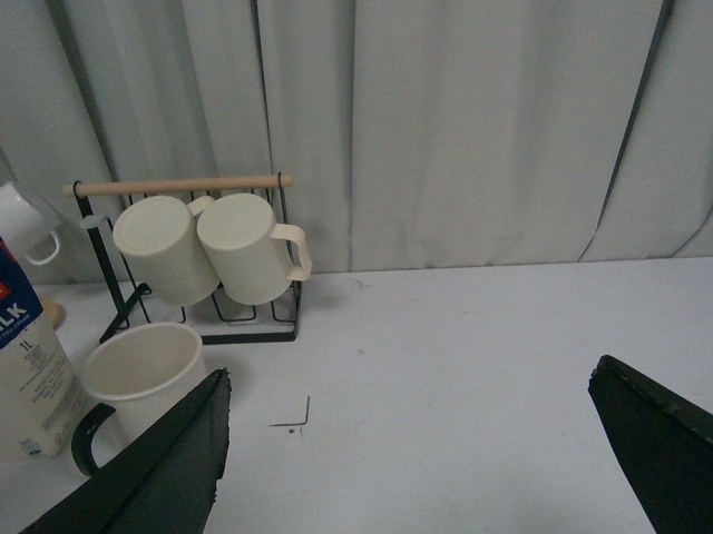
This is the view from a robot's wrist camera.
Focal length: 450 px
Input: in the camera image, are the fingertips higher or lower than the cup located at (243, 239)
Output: In the camera image, the fingertips appear lower than the cup located at (243, 239).
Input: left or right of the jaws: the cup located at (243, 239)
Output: Hmm, left.
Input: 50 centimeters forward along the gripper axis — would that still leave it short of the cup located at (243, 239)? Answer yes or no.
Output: No.
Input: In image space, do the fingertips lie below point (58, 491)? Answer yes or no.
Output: No.
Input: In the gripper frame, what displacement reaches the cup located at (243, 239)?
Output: You'd move 11.6 centimeters to the left, 11.1 centimeters down and 29.8 centimeters forward.
